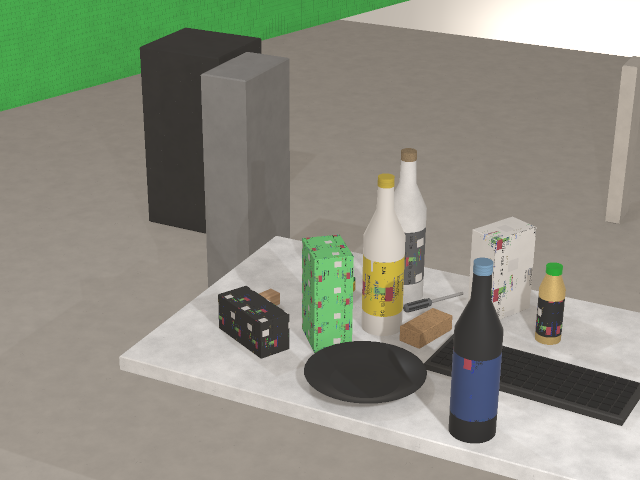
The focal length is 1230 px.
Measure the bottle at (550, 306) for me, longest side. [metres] 0.16 metres
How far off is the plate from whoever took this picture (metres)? 2.14 metres
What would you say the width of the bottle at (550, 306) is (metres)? 0.04 metres
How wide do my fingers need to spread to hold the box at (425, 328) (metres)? 0.05 metres
